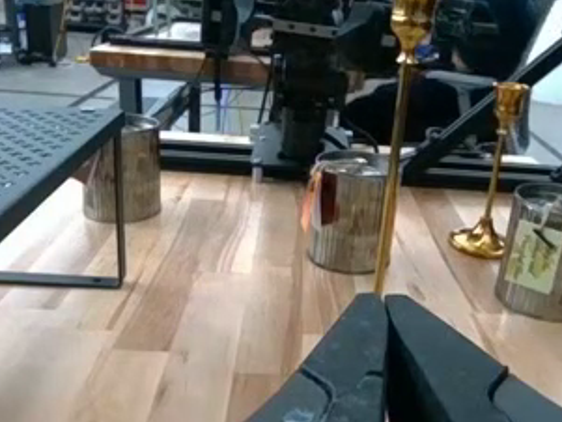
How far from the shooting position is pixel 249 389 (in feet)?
1.285

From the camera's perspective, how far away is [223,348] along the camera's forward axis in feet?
1.428

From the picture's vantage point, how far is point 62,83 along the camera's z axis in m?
3.417

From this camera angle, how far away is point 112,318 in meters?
0.465

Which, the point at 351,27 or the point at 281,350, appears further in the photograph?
the point at 351,27

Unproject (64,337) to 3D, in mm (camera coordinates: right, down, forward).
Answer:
(-153, 90, 440)

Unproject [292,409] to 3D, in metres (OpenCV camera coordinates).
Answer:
(0.001, 0.022, 0.066)

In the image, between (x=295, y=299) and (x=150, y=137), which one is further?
(x=150, y=137)

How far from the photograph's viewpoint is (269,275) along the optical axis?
0.544 metres

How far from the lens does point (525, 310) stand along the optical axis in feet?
1.621

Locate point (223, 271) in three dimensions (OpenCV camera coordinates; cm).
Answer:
(-5.1, 5.5, 54.8)

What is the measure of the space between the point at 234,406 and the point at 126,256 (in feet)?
0.776

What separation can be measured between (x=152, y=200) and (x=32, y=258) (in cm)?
14.4

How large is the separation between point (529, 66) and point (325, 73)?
0.267 meters

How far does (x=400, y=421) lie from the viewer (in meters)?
0.087

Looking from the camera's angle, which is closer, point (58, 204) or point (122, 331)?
point (122, 331)

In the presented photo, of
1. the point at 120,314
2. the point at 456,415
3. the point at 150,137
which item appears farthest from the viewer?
the point at 150,137

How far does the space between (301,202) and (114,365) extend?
365mm

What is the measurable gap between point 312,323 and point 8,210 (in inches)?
10.09

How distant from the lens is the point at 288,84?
0.720m

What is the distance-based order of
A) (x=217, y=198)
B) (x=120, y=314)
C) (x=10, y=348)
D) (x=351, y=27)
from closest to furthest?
(x=10, y=348), (x=120, y=314), (x=351, y=27), (x=217, y=198)

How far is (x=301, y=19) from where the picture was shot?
57.3 centimetres

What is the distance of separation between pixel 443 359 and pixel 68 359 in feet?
1.253
